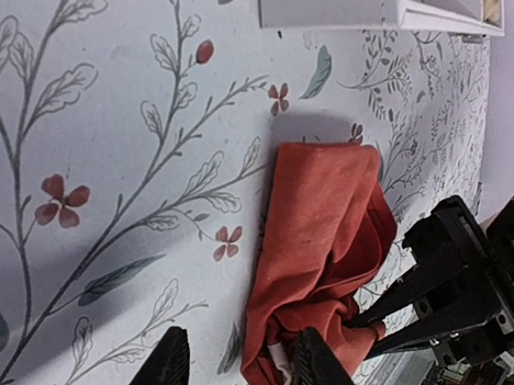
You're trying to reach the cloth near (x=331, y=227). Move left or right?
Right
Give the depth of the cloth near (x=331, y=227) relative to the camera. (in inches)
About 5.8 inches
